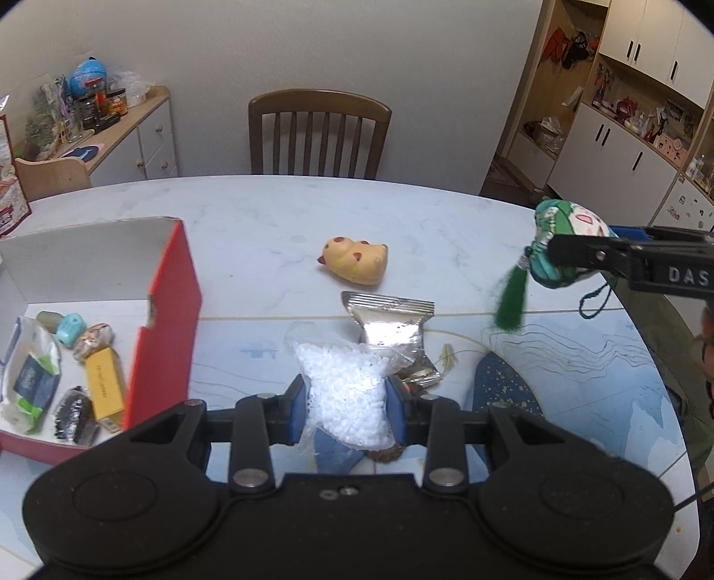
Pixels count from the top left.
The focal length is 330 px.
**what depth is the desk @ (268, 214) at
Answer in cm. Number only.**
44.0

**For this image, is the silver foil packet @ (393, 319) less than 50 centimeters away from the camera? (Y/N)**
Y

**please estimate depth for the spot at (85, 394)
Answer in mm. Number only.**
211

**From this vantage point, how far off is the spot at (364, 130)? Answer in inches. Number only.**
38.2

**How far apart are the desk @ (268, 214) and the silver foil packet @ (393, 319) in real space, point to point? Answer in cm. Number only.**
25.1

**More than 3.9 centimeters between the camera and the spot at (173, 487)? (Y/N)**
Y

